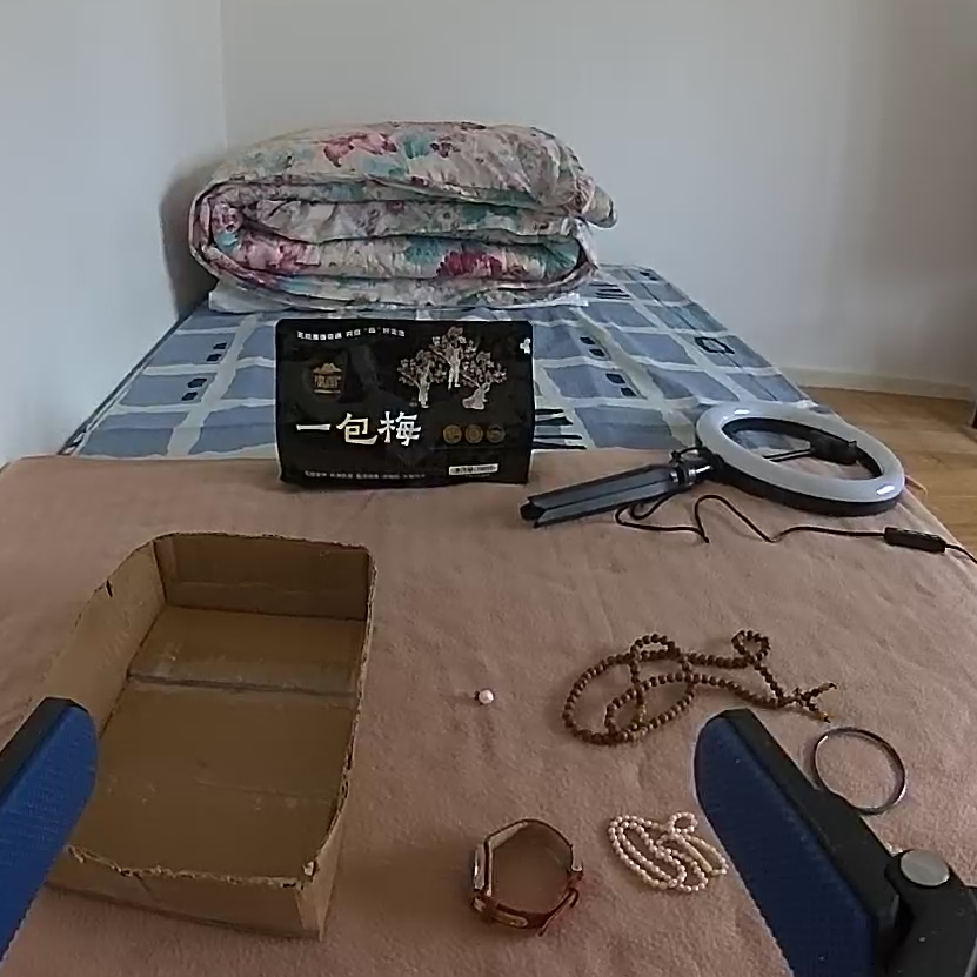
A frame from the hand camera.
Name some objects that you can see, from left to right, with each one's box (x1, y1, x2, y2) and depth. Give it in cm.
1. cardboard box: [46, 534, 374, 937], 45.2 cm
2. folded floral quilt: [190, 122, 614, 307], 117.8 cm
3. black snack bag: [275, 317, 535, 487], 64.6 cm
4. brown wristwatch: [473, 818, 583, 933], 30.3 cm
5. brown bead necklace: [562, 629, 836, 745], 46.5 cm
6. white pearl bracelet: [608, 811, 729, 894], 33.1 cm
7. ring light: [695, 402, 906, 515], 72.6 cm

